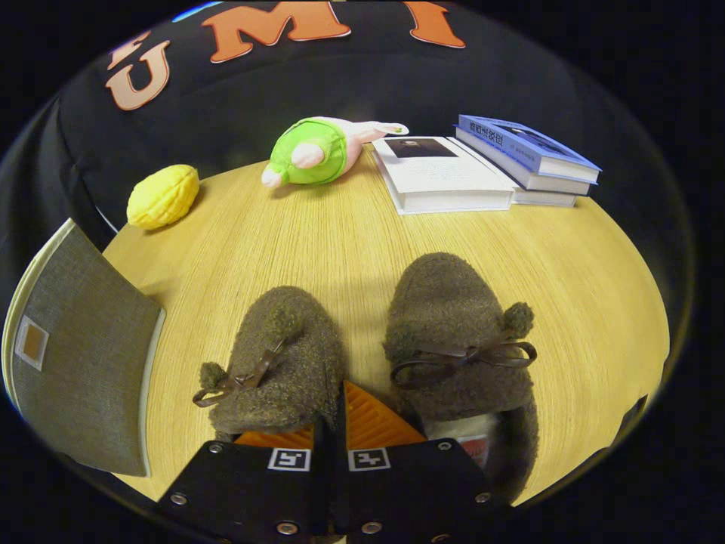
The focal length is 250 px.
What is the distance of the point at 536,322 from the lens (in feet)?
0.605

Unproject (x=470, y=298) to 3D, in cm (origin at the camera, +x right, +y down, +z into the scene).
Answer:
(6.5, 1.7, 13.8)

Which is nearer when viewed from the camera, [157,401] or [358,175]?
[157,401]

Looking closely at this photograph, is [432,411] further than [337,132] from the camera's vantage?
No

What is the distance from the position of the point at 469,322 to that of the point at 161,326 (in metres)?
0.306

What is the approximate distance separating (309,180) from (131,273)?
36.1 centimetres

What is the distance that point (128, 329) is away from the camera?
15.4cm

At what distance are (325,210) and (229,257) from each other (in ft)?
0.483

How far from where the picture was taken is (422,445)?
0.064 metres

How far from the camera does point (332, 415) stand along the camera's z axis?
99 millimetres

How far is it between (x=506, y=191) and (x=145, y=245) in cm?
62.6

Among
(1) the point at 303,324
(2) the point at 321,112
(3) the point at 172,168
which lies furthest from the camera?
(2) the point at 321,112

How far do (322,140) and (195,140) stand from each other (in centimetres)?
52.6

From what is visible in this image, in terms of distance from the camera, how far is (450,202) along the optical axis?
29.2 cm

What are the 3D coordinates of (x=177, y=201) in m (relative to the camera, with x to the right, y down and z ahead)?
(-0.334, -0.157, 0.347)

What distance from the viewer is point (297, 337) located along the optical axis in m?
0.134

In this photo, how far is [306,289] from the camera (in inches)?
9.28

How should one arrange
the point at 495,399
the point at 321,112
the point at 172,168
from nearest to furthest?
the point at 495,399 < the point at 172,168 < the point at 321,112

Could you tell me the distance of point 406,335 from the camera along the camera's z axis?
0.429 ft

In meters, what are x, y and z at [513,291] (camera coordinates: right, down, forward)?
(0.149, 0.019, 0.211)

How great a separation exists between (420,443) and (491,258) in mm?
228

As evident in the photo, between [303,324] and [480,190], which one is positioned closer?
[303,324]

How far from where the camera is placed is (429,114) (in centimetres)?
50.2
